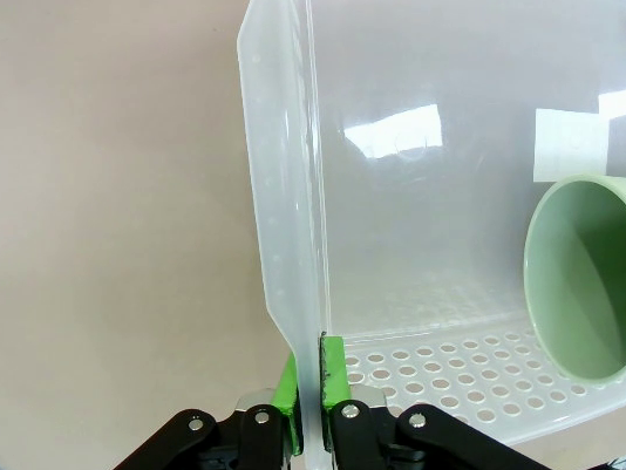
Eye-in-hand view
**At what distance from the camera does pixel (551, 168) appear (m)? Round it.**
I'd estimate 0.19 m.

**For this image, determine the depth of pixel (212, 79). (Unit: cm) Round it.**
19 cm.

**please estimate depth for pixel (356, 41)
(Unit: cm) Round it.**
About 17 cm from the camera.

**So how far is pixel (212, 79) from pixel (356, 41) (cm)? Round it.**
They're about 7 cm apart.

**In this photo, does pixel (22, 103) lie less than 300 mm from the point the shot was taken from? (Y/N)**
Y

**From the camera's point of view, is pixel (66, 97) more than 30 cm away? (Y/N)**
N

